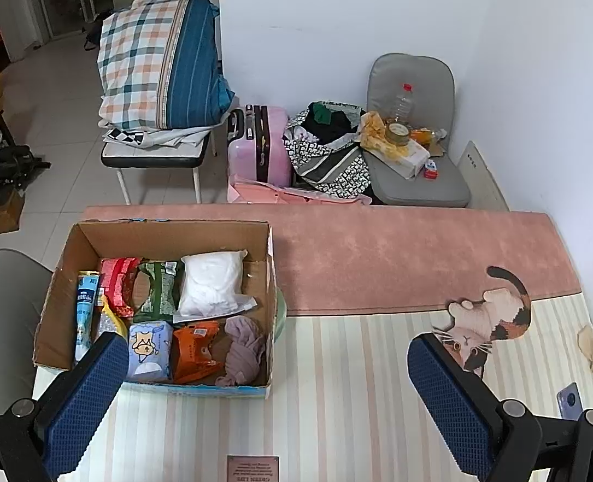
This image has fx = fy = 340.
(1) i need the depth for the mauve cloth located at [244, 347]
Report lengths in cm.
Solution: Close to 45.8 cm.
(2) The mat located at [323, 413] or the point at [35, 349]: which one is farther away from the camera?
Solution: It would be the mat located at [323, 413].
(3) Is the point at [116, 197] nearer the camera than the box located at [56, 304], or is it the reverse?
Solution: It looks like the box located at [56, 304] is nearer.
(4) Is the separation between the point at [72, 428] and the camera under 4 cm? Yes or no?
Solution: no
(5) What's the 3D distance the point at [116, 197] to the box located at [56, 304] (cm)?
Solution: Best guess: 133.9 cm.
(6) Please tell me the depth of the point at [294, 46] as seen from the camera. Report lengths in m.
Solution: The camera is 1.114 m from the point at [294, 46].
